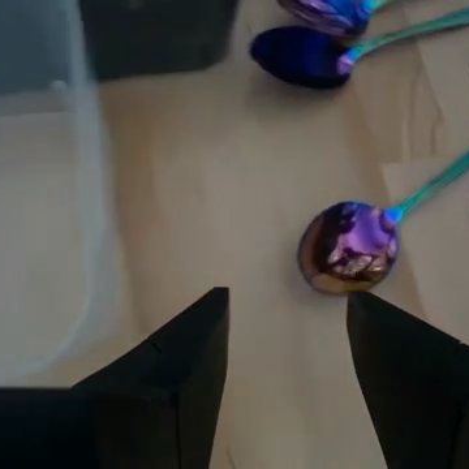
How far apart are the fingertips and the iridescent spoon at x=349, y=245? That's about 8 centimetres.
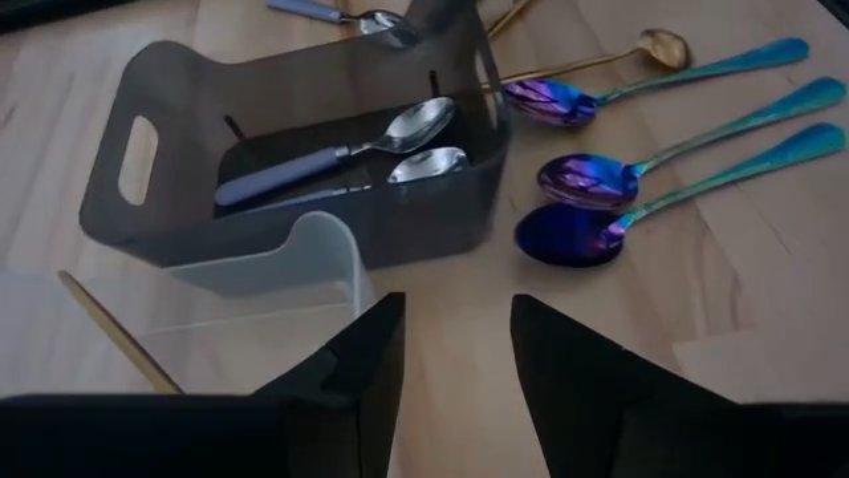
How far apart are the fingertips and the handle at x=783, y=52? That's about 31 centimetres.
